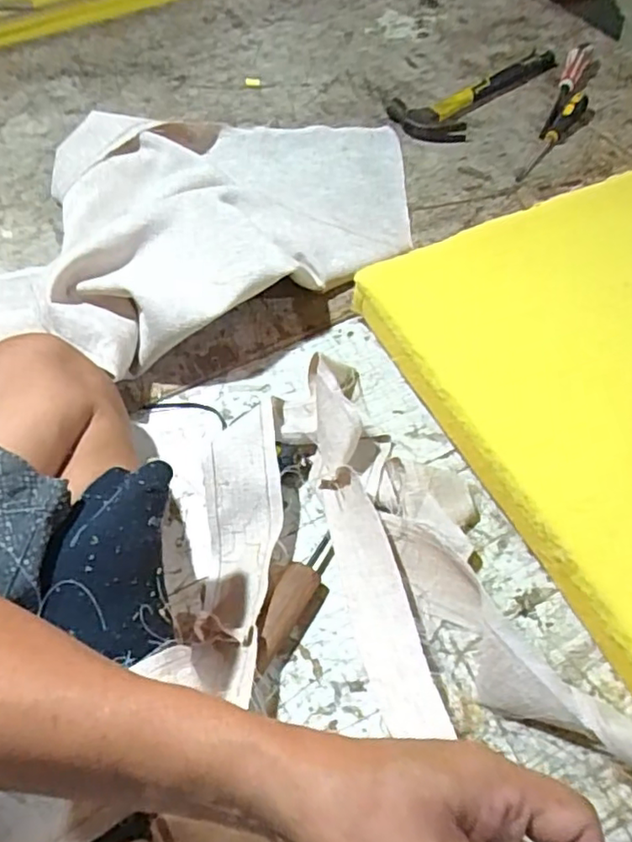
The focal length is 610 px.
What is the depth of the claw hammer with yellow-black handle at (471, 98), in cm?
87.3
